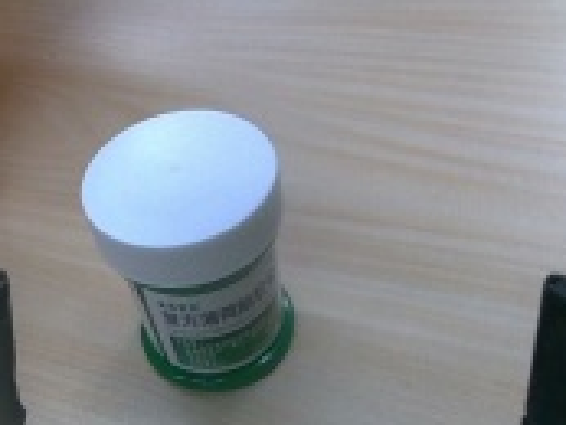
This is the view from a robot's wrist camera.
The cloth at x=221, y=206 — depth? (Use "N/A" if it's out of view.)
N/A
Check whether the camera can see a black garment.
No
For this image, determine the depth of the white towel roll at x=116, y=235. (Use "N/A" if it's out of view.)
N/A
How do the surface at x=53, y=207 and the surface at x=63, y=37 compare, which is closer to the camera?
The surface at x=53, y=207
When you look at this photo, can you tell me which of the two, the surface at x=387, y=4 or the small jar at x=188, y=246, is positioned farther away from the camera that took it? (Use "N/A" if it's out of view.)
The surface at x=387, y=4
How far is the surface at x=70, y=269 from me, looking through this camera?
19.6 centimeters
